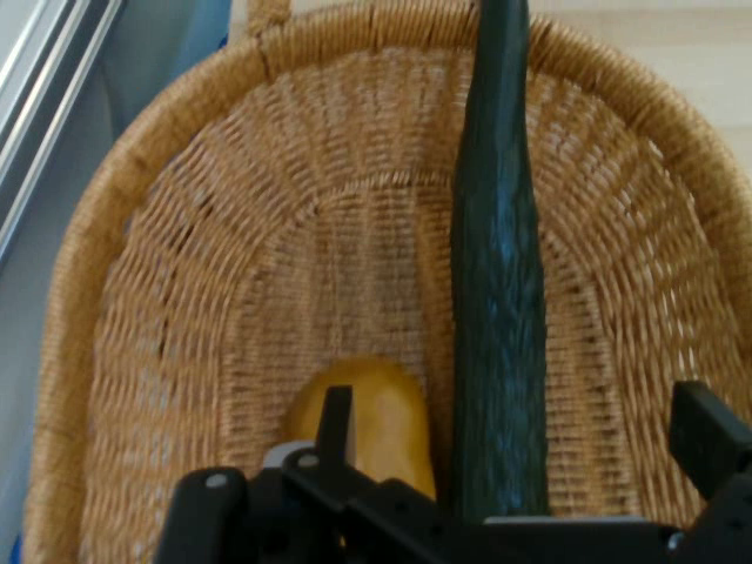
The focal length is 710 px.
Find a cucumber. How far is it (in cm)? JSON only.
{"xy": [497, 269], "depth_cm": 26.6}
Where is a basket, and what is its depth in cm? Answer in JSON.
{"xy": [256, 237], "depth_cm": 33.8}
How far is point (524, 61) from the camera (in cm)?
28.2
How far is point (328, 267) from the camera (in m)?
0.335
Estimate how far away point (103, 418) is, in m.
0.274
